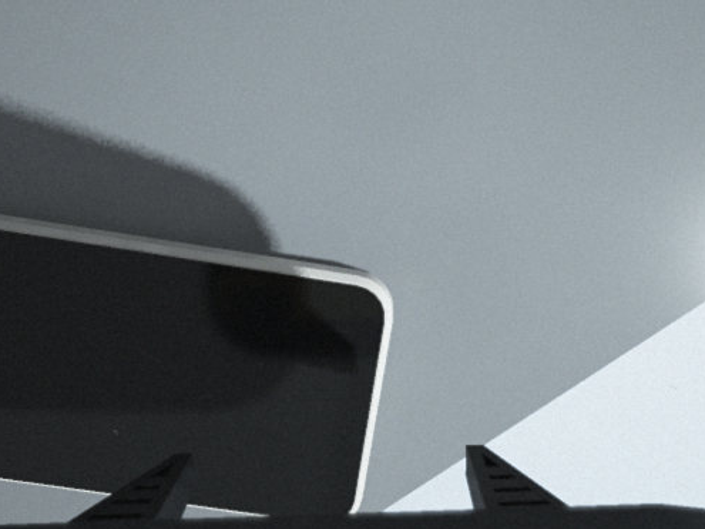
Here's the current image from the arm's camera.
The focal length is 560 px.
**Question:** Give an estimate of the distance between the spot at pixel (561, 388) and the phone at pixel (154, 364). [cm] Reply in plain English.
**Answer:** They're about 11.1 cm apart.

**Question:** How far away does the spot at pixel (527, 126) sit from the point where this was shot (cm)? Reply in plain English.
**Answer:** Close to 13.6 cm.

**Question:** Tell me the distance between the camera and the phone at pixel (154, 364). [cm] Reply in plain English.
**Answer:** Around 15.2 cm.

